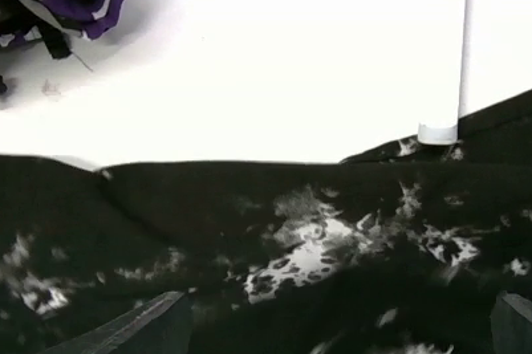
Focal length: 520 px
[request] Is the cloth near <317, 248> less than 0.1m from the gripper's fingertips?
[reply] no
